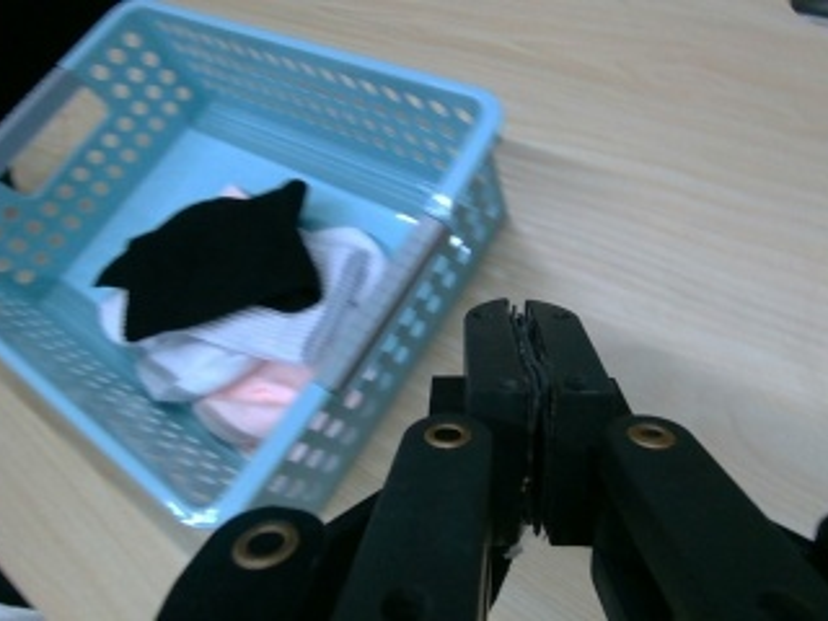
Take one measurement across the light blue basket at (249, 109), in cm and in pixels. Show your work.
True size: about 20.8 cm
Edge pixels: (67, 419), (376, 63)
Apparent size = sqrt((376 - 67)^2 + (419 - 63)^2) = 471 px
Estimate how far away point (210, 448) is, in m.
0.28
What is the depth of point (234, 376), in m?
0.29
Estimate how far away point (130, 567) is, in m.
0.28
